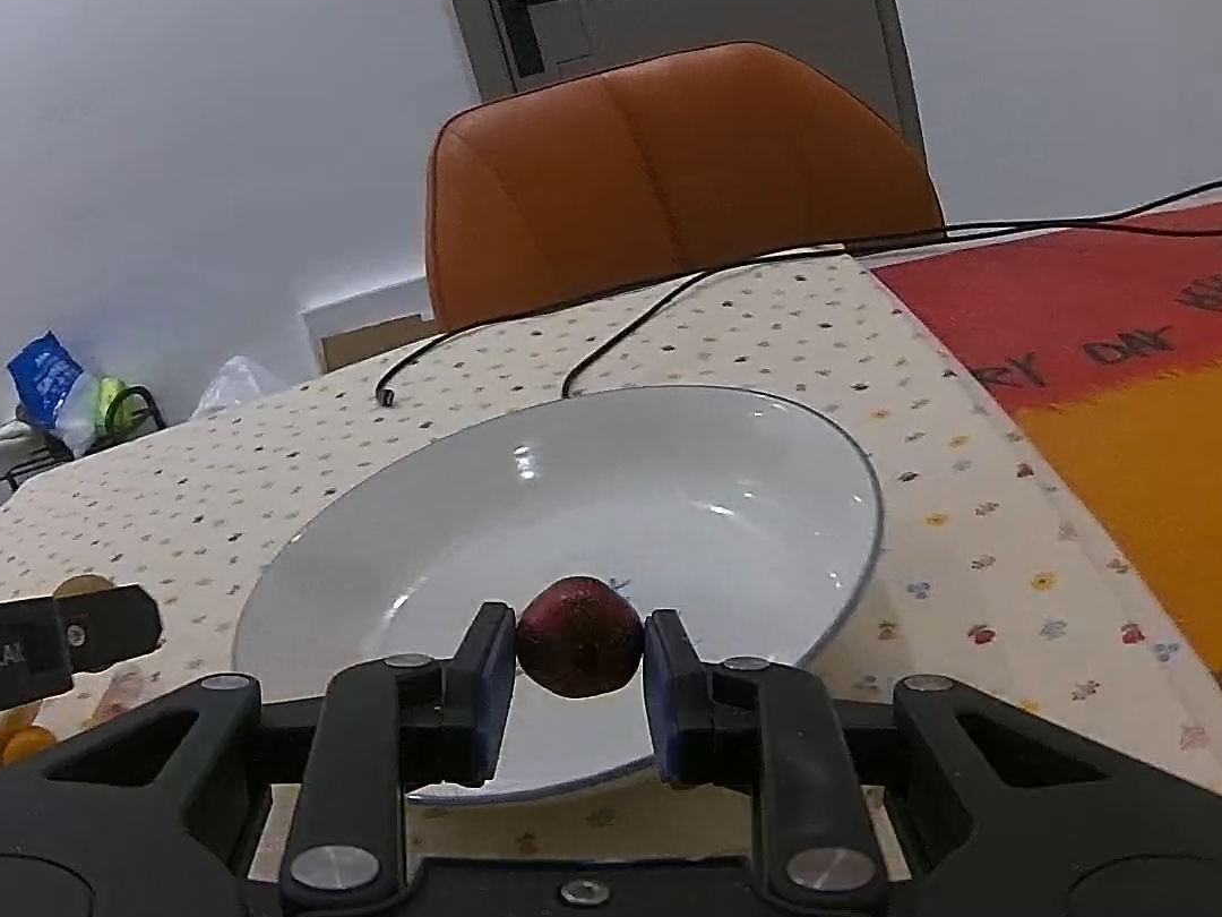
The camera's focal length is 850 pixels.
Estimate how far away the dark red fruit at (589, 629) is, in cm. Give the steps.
Physical size ≈ 1.9 cm
Edges: (543, 686), (618, 594)
Size in pixels = √((618 − 543)² + (686 − 594)²) = 119 px
Distance from the camera = focal length × physical size / size in pixels = 850 × 1.9 / 119 = 13.6 cm
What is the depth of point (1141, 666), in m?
0.18
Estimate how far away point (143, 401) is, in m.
1.83
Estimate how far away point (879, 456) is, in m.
0.31
